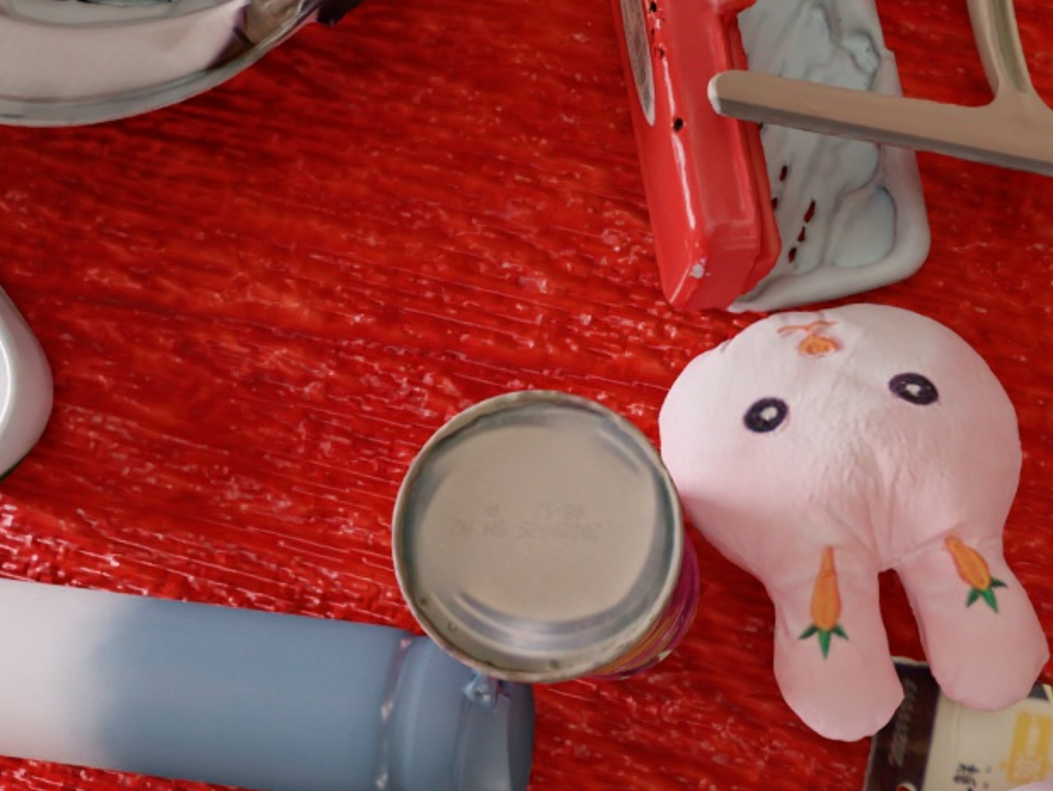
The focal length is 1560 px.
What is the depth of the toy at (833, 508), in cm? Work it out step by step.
Edges: (852, 305), (852, 742)
True size parallel to the image plane ≈ 14.4 cm
Apparent size = 742 - 305 = 437 px
Depth = focal length * true size / apparent size = 1560 * 14.4 / 437 = 51.4 cm
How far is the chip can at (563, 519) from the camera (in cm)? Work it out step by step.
Edges: (391, 546), (692, 546)
True size parallel to the image plane ≈ 9.0 cm
Apparent size = 692 - 391 = 301 px
Depth = focal length * true size / apparent size = 1560 * 9.0 / 301 = 46.6 cm
